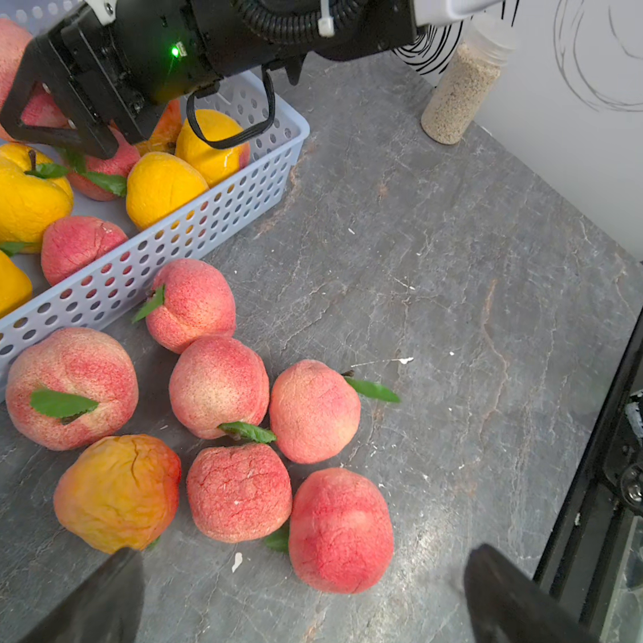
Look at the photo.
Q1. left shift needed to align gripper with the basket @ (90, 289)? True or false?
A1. true

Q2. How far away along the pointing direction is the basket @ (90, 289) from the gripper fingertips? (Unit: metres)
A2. about 0.188 m

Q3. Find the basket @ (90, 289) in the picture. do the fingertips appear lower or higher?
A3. lower

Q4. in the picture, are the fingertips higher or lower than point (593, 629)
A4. higher

